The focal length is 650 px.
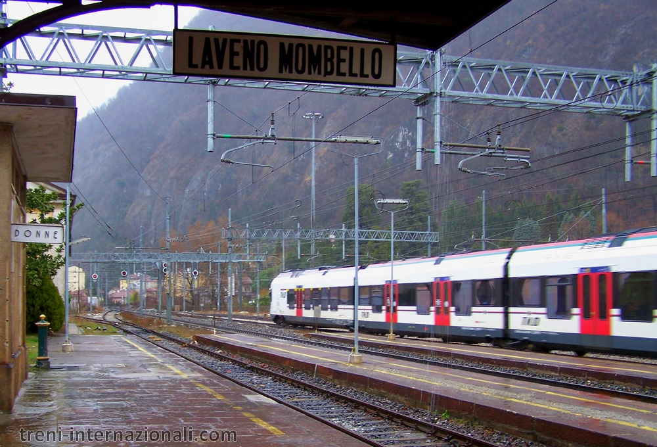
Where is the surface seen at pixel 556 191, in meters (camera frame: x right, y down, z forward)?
(16.96, -2.37, 48.66)

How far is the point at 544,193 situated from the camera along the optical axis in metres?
50.1

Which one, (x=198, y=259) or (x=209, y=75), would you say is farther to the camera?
(x=198, y=259)

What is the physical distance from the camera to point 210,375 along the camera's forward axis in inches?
647

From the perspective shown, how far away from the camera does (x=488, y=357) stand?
1820 centimetres

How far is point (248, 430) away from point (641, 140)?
40686 mm

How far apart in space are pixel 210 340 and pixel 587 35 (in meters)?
45.9

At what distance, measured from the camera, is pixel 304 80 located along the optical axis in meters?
6.42

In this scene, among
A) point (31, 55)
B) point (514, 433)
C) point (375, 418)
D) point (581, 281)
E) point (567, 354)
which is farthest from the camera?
point (567, 354)

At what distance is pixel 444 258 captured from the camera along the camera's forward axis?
2470 cm

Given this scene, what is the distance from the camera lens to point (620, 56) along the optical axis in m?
45.3

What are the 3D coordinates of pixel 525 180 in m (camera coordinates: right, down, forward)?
(15.88, -3.46, 52.66)

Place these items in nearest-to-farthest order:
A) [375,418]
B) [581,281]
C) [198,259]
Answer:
[375,418]
[581,281]
[198,259]

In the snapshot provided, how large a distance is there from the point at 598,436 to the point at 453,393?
3.86 m

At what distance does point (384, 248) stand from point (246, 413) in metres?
49.0

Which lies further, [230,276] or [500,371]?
[230,276]

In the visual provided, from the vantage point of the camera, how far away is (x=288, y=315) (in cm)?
4088

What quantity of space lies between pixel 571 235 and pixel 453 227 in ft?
24.6

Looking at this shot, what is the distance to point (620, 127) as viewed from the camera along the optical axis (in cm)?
4403

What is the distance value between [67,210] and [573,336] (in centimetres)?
1720

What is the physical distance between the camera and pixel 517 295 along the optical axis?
67.5ft

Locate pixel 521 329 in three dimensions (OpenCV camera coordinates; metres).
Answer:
(6.03, 3.32, 20.47)

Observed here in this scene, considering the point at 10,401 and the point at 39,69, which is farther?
the point at 39,69
